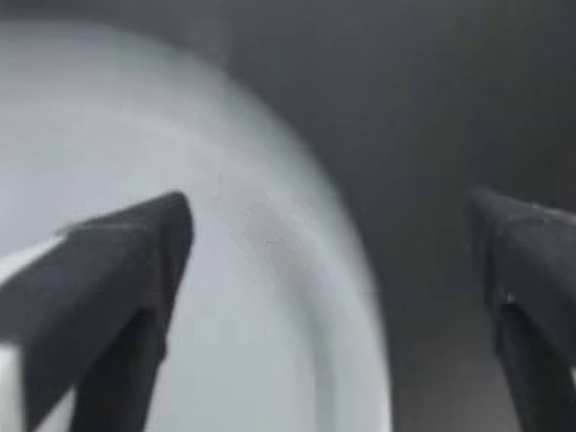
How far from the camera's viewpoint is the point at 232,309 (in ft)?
1.19

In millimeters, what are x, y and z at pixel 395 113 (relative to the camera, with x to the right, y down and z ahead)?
(47, -45, 416)

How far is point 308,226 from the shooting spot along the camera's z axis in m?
0.38

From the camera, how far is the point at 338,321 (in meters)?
0.37

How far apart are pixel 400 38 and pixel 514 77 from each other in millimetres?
56

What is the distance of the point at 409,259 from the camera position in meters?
0.38

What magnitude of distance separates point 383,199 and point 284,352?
0.08m

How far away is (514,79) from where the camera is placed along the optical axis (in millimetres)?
433

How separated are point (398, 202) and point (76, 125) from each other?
0.437 feet

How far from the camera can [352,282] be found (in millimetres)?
374

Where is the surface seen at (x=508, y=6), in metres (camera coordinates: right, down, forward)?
(0.105, -0.100, 0.451)

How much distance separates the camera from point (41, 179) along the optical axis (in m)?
0.38

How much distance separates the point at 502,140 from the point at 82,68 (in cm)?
18.1

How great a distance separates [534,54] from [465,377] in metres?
0.16

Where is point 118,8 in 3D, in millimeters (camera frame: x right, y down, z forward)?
(-72, -89, 411)

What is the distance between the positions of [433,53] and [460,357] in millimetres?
144

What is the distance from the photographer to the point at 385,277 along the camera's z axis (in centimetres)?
37.8

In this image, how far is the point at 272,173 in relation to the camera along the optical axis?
0.39 m
